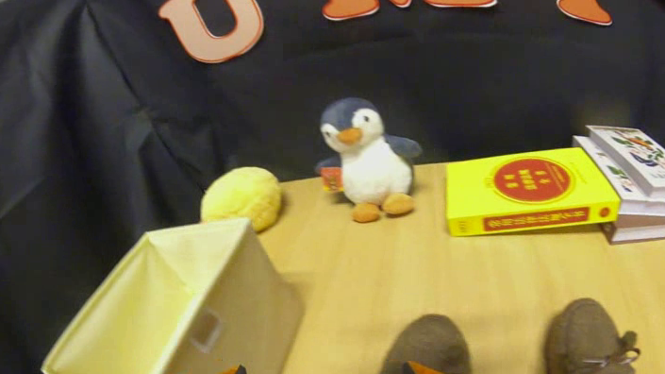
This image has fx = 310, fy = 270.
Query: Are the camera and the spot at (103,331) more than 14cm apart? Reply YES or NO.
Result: YES
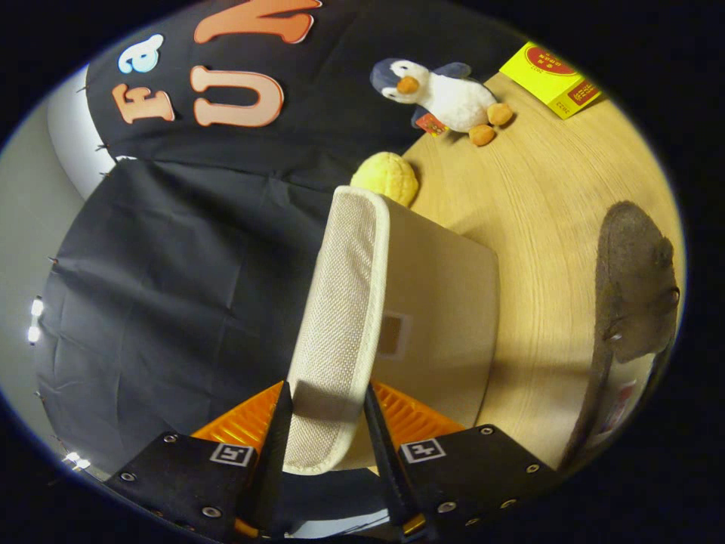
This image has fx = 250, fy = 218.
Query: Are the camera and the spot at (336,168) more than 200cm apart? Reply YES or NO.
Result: NO
